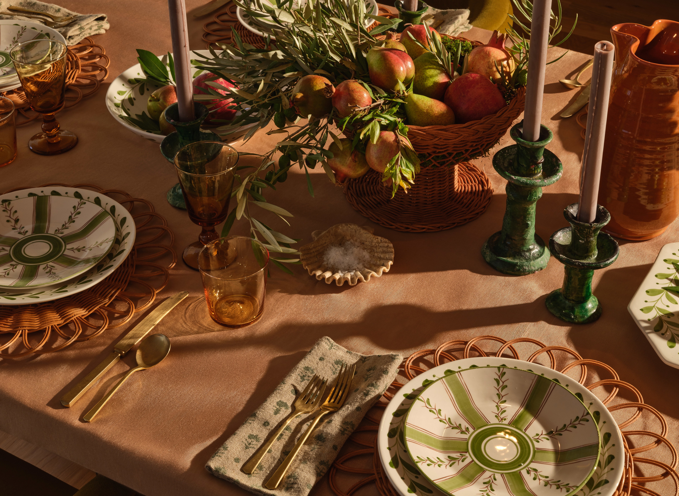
Prompt: Determine whether point (247, 69) is positioned at a distance of less than 3 meters from the camera. (Y/N)
Response: Y

Prompt: Distance from camera to the pink taper candle @ (595, 130): does it exceed 2.6 meters? (Y/N)
Response: N

Prompt: Compare the depth of the ceramic dinner plate @ (140, 99) and the brass knife @ (122, 348); which is closer to the camera? Reply in plain English.
Response: Measured from the camera, the closer of the ceramic dinner plate @ (140, 99) and the brass knife @ (122, 348) is the brass knife.

Prompt: Camera-to-linen napkin @ (323, 433) range (metres)? Reply in plain English.
Response: The camera is separated from the linen napkin @ (323, 433) by 1.12 meters.

